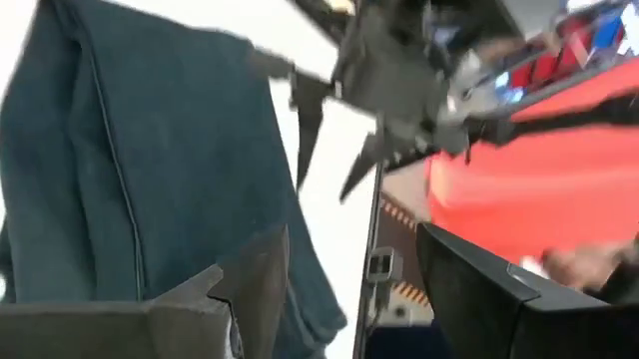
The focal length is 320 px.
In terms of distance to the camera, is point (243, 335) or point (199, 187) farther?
point (199, 187)

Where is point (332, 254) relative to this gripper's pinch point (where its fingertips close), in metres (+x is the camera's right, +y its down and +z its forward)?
(0.006, 0.089, 0.370)

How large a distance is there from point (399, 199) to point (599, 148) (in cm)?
135.6

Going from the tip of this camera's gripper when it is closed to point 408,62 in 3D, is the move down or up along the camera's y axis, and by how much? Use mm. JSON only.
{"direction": "up", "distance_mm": 101}

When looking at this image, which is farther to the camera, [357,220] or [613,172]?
[613,172]

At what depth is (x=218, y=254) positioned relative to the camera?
0.339 metres

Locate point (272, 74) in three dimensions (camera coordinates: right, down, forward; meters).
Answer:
(-0.035, -0.076, 0.227)

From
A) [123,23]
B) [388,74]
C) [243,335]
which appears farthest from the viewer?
[123,23]

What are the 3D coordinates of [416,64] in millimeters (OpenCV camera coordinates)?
(64, -80, 218)

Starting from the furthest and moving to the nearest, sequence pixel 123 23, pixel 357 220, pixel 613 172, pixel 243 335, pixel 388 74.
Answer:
pixel 613 172
pixel 357 220
pixel 123 23
pixel 388 74
pixel 243 335

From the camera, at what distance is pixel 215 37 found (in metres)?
0.409

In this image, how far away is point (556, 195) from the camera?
219.8 cm

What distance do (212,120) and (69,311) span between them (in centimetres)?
36.0

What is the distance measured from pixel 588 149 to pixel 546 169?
0.270 meters

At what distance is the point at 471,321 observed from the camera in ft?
0.240

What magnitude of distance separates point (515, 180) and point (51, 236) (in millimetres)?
2715

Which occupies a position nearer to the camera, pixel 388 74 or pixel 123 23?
pixel 388 74

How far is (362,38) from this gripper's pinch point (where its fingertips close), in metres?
0.165

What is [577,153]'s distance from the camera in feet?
7.235

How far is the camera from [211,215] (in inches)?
13.59

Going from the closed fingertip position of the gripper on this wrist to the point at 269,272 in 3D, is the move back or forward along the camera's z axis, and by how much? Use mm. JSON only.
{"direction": "back", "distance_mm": 29}

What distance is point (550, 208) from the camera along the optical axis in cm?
219.4

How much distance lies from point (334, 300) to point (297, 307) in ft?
0.190

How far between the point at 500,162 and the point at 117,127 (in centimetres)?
274.3

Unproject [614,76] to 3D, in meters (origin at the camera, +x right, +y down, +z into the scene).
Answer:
(2.129, -0.773, 2.332)

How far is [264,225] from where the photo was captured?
381mm

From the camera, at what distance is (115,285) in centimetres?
26.5
